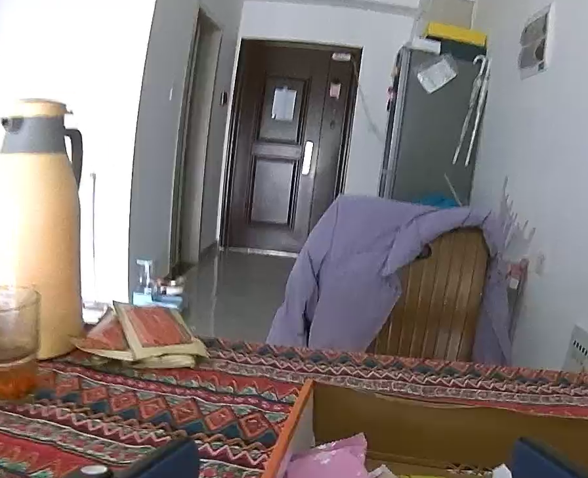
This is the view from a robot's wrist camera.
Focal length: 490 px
- farther from camera: point (169, 104) or point (249, 438)?
- I'd go with point (169, 104).
- Which object lies further away from the lens, point (552, 362) or point (285, 206)?
- I'd go with point (285, 206).
- I want the depth gap: how far behind point (536, 395) is point (230, 2)?
- by 11.4 ft
- Between point (169, 104) and point (536, 395), how far is it?
- About 9.8 ft, straight-line.
- Depth estimate for point (572, 162), please.
- Close to 5.3 ft.
